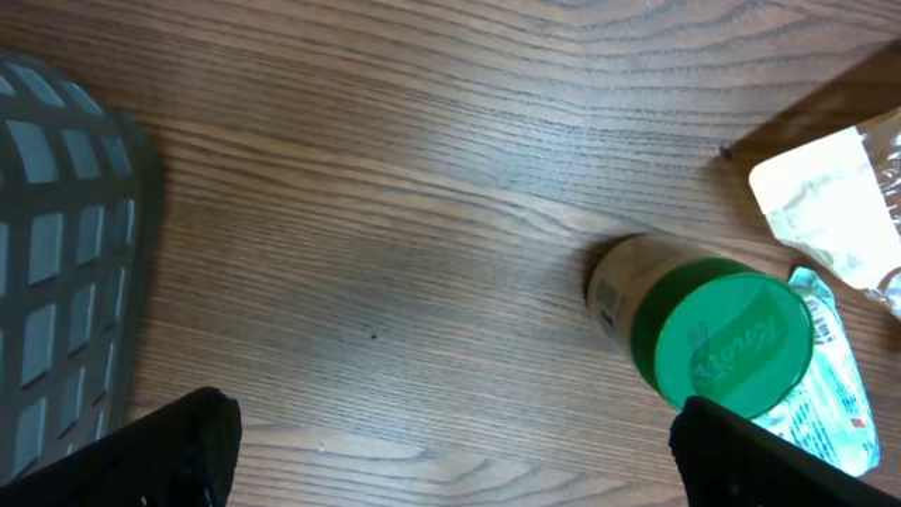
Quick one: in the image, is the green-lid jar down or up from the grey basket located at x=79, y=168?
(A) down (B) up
A
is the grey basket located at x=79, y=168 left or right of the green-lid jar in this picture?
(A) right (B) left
B
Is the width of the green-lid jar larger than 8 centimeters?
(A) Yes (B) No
B
